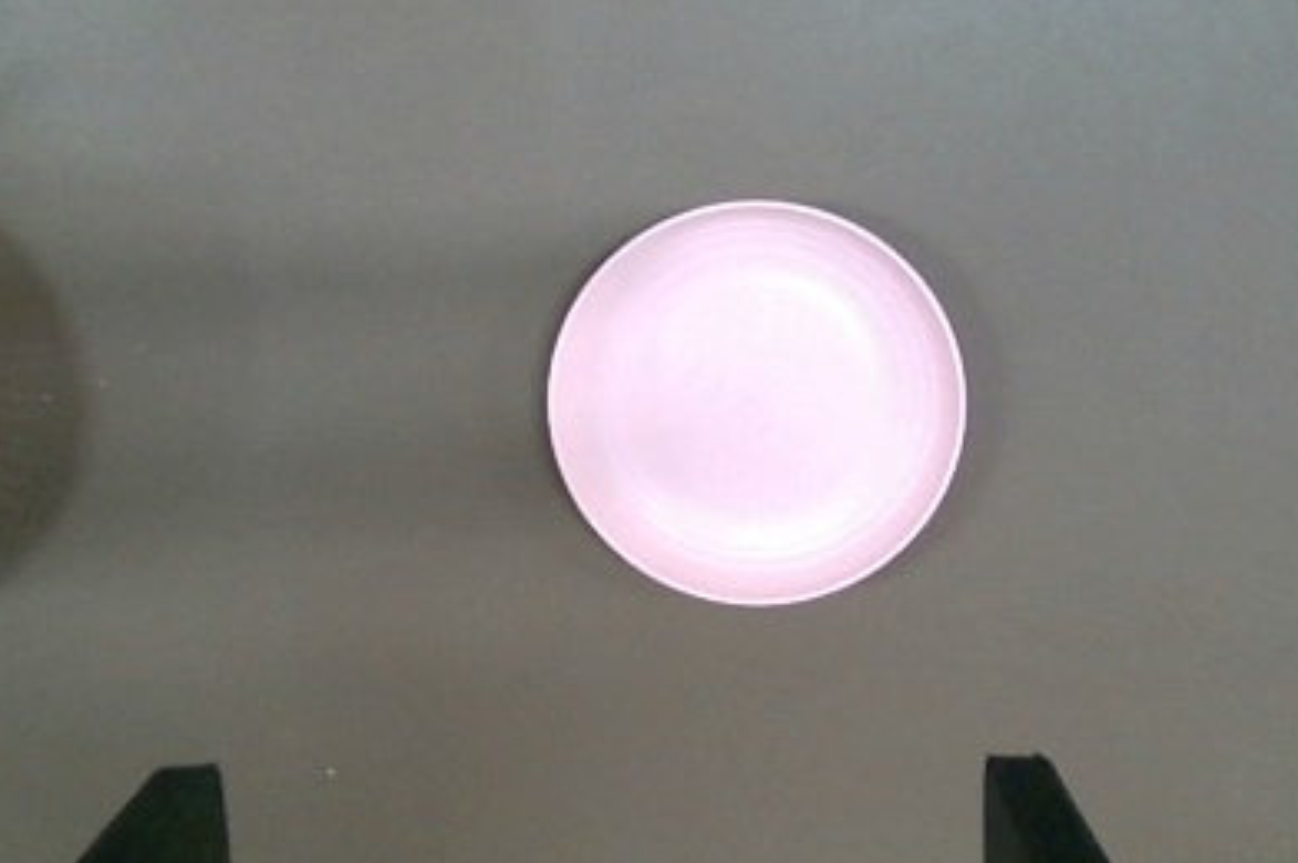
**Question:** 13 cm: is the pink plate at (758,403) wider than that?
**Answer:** Yep

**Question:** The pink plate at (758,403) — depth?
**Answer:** 61.6 cm

